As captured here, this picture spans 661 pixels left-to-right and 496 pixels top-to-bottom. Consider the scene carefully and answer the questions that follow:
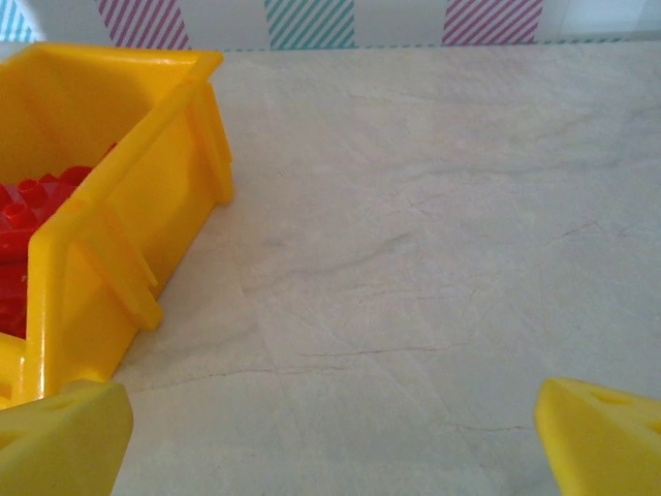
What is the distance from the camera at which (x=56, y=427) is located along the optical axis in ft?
0.229

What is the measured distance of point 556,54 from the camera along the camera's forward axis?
0.357m

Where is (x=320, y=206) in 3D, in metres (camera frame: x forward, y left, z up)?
(0.243, 0.003, 0.026)

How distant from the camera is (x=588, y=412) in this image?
0.247ft

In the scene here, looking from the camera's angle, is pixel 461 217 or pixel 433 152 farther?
pixel 433 152

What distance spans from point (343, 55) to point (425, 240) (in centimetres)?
24.3

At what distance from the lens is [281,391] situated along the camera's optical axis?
169 millimetres

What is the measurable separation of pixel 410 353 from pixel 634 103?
273 mm

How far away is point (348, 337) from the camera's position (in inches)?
7.25

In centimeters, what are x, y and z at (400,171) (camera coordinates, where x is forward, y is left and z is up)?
(26.1, -4.8, 5.0)

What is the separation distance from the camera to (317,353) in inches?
7.07

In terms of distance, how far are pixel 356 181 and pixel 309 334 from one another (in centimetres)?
11.2

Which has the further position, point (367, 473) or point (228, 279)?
point (228, 279)

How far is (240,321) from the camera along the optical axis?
0.634 feet

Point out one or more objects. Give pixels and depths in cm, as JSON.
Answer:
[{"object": "yellow-orange bin", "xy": [125, 217], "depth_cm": 16.4}]

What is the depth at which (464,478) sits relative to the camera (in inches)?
5.65

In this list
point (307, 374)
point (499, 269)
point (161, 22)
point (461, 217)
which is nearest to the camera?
point (307, 374)

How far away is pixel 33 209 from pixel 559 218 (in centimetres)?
26.4
